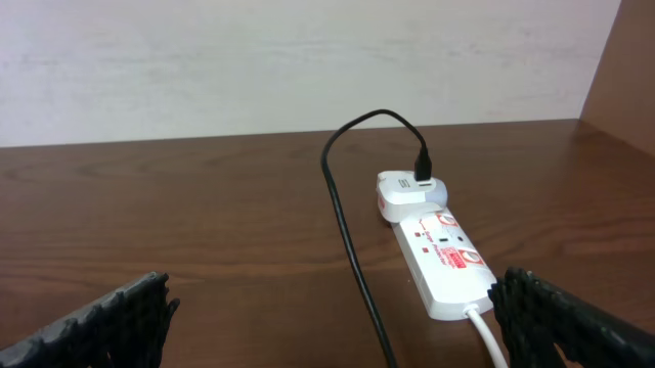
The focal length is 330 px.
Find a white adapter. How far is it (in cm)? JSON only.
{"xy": [453, 276], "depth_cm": 28.0}
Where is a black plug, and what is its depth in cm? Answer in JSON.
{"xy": [424, 163], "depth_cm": 34.9}
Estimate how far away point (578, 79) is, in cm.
60.2
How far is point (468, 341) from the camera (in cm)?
25.5
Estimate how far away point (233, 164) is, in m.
0.52
